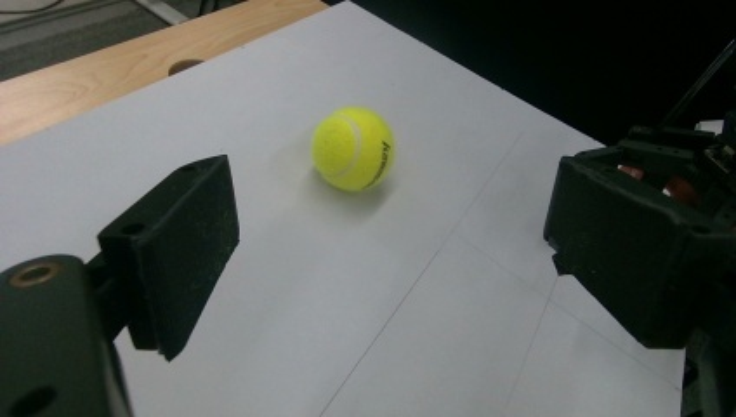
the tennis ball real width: 61 millimeters
